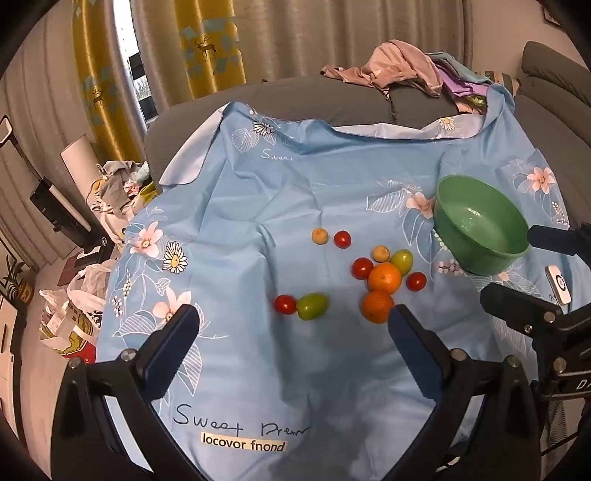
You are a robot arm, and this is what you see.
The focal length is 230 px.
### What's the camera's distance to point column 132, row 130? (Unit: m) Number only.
0.724

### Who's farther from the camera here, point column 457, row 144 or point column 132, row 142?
point column 132, row 142

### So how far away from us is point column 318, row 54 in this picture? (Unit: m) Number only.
0.761

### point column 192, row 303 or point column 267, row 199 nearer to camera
point column 192, row 303

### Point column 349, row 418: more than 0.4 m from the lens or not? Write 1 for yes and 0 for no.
0

